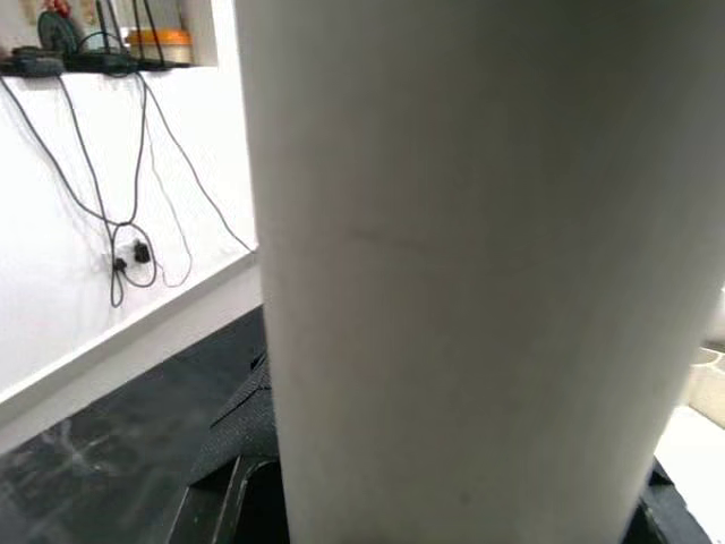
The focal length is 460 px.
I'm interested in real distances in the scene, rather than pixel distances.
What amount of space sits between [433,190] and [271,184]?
1.7cm

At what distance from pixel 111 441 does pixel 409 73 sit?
31.3cm

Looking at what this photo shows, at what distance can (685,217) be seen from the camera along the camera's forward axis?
4.3cm

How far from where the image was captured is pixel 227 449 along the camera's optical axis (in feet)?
0.22

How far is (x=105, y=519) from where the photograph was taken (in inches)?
9.40

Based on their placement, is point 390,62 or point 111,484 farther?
point 111,484

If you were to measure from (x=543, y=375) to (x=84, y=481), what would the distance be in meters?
0.29

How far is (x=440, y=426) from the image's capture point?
0.169 feet

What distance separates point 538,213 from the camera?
0.04 meters

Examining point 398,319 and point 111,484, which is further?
point 111,484

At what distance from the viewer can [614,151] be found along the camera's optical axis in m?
0.04

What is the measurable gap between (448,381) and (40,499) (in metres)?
0.29

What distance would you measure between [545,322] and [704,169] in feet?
0.07

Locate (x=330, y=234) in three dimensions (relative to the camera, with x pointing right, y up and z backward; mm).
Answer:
(-3, 3, -46)

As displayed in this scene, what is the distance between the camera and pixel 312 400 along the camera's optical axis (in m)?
0.06

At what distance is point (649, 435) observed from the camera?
0.06m

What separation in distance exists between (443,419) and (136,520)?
0.25 m

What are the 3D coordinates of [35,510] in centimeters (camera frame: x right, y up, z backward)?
(-17.2, -12.9, -24.4)

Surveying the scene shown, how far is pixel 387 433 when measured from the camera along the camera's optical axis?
0.05 m

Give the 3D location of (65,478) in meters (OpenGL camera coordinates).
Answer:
(-0.167, -0.120, -0.259)

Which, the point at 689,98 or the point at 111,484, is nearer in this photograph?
the point at 689,98
